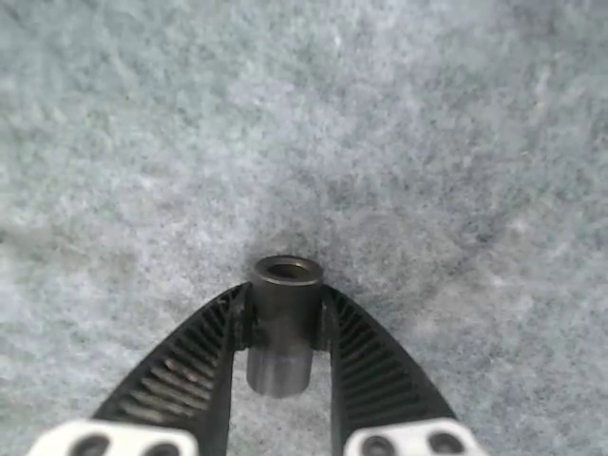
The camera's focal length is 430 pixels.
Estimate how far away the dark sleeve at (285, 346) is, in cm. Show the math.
Real span ≈ 3.9 cm
Edge pixels: (285, 256), (285, 397)
Span in pixels = 397 − 256 = 141 px
Depth = focal length × real span ÷ span in pixels = 430 × 3.9 ÷ 141 = 11.9 cm
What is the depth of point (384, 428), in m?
0.075
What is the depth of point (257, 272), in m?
0.108
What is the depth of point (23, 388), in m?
0.131
